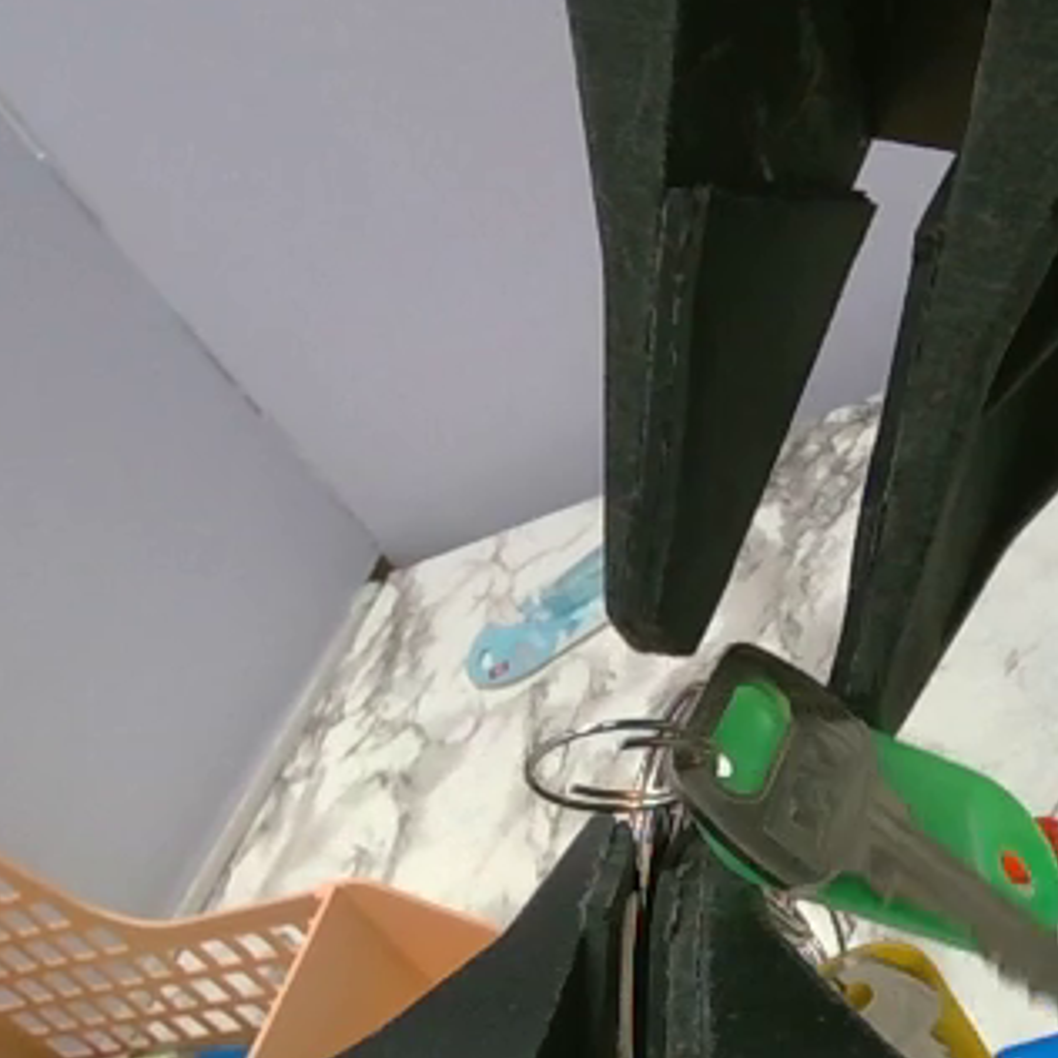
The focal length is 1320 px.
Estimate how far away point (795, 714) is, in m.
0.127
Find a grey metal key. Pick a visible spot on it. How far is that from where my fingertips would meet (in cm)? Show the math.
Where the fingertips would meet: pixel (658, 850), depth ≈ 14.9 cm
Grey metal key: pixel (825, 818), depth ≈ 12.3 cm
Ahead = object depth - fingertip depth = 12.3 - 14.9 = -2.6 cm
Right of the fingertips ≈ 1.7 cm
Down from the fingertips ≈ -0.6 cm
Distance = sqrt(ahead^2 + right^2 + down^2) = sqrt((-2.6)^2 + 1.7^2 + (-0.6)^2) = 3.2 cm
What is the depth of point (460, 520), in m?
0.909
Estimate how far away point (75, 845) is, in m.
0.685
